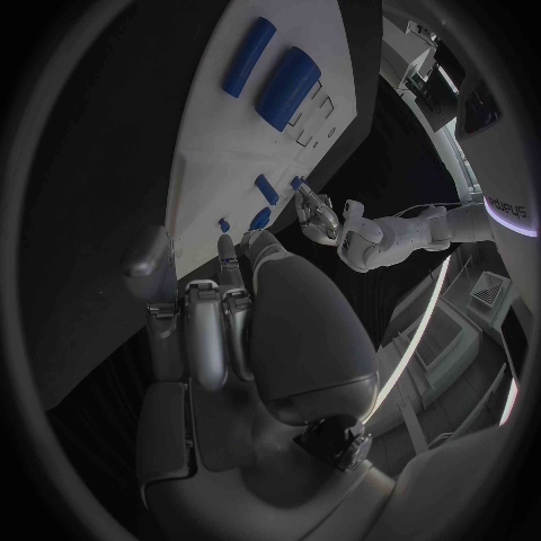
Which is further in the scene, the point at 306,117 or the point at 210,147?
the point at 306,117

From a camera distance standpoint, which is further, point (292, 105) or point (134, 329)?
point (134, 329)

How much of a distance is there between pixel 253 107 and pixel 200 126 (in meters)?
0.054

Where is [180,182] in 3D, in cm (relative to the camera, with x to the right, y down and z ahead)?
(-7.2, -6.0, 10.7)

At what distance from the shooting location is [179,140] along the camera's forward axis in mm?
88

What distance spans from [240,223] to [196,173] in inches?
7.05

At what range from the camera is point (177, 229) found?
0.470ft

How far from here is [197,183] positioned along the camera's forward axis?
121 mm

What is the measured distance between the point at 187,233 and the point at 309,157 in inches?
10.52

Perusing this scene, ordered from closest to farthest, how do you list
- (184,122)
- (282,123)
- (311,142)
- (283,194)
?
(184,122) → (282,123) → (311,142) → (283,194)

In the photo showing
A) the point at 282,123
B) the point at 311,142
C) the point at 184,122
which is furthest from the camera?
the point at 311,142

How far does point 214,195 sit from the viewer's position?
0.155m

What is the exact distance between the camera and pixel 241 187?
18.4 centimetres

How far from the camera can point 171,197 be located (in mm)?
121

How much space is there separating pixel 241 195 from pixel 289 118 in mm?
108

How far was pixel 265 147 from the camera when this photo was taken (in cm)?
17.1

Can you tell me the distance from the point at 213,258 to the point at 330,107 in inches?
12.87

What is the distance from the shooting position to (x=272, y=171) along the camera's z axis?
211mm

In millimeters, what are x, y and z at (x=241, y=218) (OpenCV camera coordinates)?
(-45, -76, 265)

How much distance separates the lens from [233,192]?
17.8cm

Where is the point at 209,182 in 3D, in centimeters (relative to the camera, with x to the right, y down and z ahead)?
(-5.6, -6.9, 13.2)

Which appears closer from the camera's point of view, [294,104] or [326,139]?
[294,104]

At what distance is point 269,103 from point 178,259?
8.13 inches
